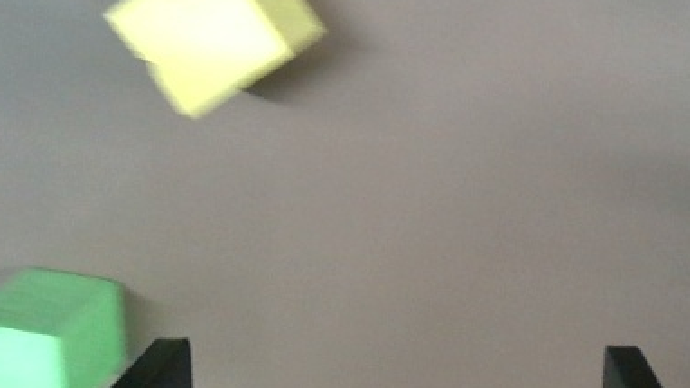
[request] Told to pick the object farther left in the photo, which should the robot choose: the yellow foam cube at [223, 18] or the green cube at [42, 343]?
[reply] the green cube
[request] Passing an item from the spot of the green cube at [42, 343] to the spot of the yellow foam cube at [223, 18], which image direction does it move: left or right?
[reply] right
